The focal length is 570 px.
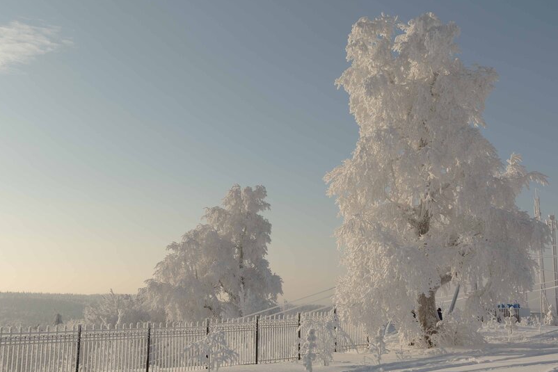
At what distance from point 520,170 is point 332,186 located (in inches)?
302

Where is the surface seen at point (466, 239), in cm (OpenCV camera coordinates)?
(691, 196, 2139)

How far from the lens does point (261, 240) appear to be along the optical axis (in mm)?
42248

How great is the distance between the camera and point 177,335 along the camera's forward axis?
65.3 feet

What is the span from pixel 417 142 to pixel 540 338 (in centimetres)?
1310

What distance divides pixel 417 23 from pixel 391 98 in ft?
10.5

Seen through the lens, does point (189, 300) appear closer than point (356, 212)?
No

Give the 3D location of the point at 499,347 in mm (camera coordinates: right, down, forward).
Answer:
(8465, 6166, 22524)

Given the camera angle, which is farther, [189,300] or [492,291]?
[189,300]

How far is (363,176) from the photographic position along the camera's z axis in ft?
72.9

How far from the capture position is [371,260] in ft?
68.4

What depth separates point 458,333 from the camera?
22352 mm

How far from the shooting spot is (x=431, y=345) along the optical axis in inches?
887

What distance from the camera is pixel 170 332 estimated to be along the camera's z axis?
770 inches

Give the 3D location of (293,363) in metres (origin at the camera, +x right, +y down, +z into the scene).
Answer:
(0.55, 6.51, 21.50)

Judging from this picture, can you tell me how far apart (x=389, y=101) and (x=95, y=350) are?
13946 millimetres

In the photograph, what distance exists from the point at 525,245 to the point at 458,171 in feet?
11.9

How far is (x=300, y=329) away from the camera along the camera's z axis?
20638 millimetres

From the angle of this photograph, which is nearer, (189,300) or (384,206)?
(384,206)

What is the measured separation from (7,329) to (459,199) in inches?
601

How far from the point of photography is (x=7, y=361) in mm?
15316
